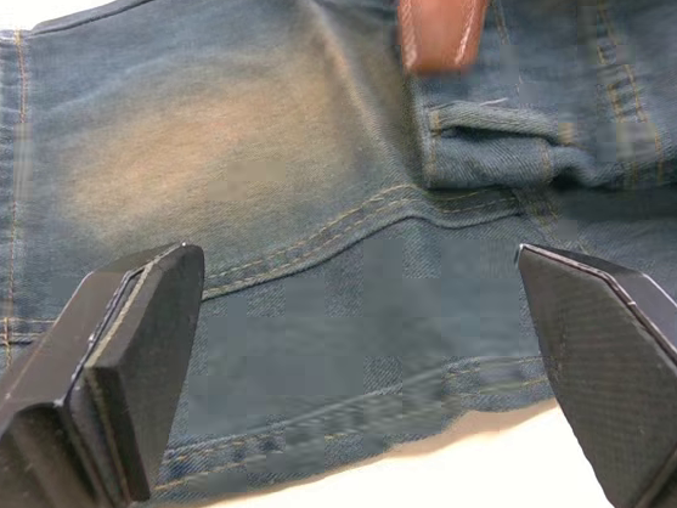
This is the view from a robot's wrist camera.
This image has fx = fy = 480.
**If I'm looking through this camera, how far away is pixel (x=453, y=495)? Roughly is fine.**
Approximately 161 mm

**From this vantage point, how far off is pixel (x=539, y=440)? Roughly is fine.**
Approximately 164 mm

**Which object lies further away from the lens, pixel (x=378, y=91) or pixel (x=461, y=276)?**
Pixel (x=378, y=91)

